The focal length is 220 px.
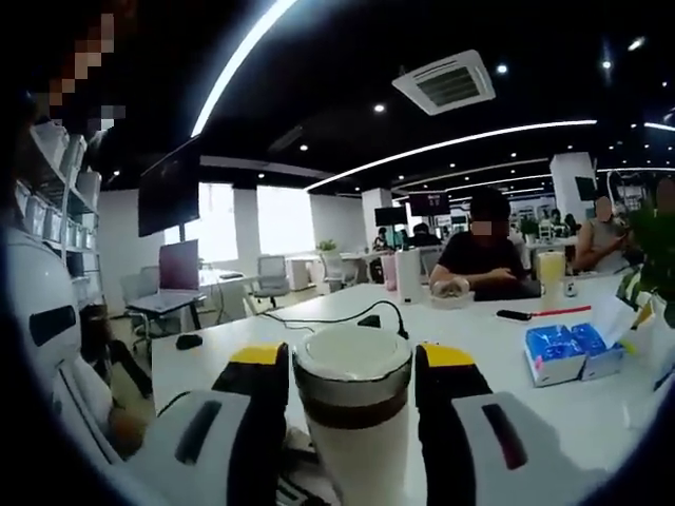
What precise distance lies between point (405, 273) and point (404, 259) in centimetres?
5.5

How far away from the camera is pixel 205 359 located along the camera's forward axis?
17.40 inches

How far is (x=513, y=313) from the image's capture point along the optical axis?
0.51 metres

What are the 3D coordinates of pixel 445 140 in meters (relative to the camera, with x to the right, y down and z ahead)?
(1.760, -1.921, 3.492)

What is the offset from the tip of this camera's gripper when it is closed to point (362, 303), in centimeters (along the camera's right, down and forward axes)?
(4.4, 19.9, 82.8)

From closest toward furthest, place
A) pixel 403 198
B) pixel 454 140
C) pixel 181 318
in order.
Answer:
pixel 181 318, pixel 454 140, pixel 403 198

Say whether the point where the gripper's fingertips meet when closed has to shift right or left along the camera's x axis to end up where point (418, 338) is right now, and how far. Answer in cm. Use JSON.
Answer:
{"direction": "right", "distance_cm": 17.0}

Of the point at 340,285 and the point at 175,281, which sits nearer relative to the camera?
the point at 175,281

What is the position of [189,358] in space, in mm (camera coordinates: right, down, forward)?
(-441, 313, 431)

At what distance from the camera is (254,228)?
15.720 feet

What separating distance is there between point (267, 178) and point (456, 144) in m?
4.57

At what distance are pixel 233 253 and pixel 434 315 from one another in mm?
4602

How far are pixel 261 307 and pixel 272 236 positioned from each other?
2471 millimetres

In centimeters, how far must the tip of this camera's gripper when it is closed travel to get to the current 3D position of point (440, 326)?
55.5

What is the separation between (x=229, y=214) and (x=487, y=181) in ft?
21.91

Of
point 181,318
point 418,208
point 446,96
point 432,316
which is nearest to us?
point 432,316

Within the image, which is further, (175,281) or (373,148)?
(373,148)

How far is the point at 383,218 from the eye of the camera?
13.587 ft

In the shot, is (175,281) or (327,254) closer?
(175,281)

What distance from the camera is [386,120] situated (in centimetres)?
324.4

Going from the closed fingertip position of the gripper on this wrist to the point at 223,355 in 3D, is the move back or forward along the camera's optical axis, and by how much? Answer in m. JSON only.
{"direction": "forward", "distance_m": 0.352}

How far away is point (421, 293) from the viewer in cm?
87.9

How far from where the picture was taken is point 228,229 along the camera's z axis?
430.1cm

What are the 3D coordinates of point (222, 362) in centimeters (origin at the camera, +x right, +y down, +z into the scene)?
(-32.9, 30.2, 44.5)

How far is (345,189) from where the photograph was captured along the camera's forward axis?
650.8 centimetres

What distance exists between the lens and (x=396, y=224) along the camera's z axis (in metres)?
4.08

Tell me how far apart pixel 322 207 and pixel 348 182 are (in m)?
1.07
